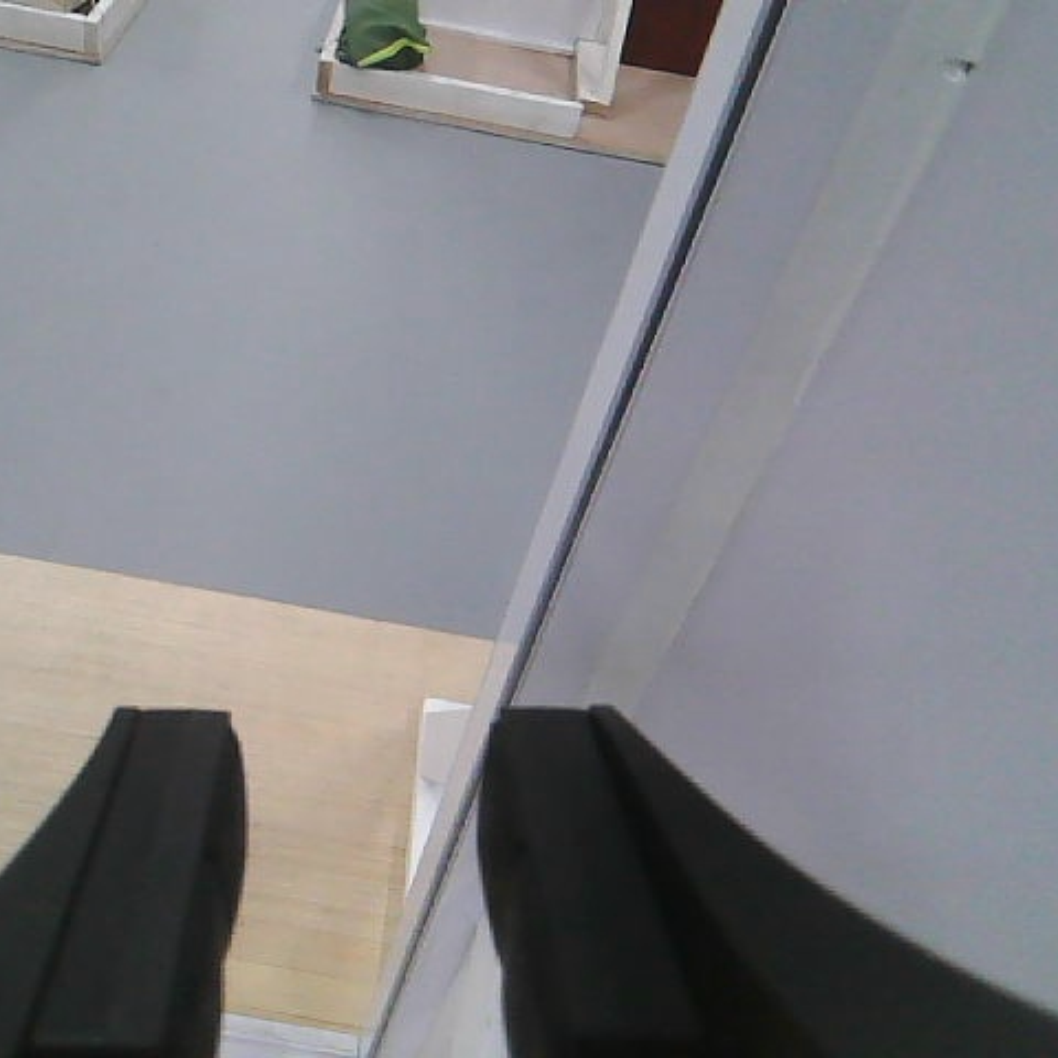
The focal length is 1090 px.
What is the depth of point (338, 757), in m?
1.263
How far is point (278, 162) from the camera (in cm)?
227.5
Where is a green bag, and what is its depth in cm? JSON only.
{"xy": [366, 38], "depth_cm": 246.4}
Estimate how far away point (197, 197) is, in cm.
212.9
